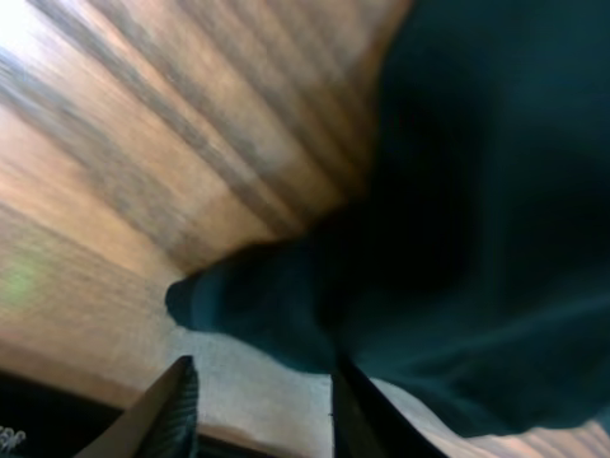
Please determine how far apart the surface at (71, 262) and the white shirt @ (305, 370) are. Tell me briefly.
This photo doesn't show any white shirt.
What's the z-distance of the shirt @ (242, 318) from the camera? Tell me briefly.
5.0 in from the camera.
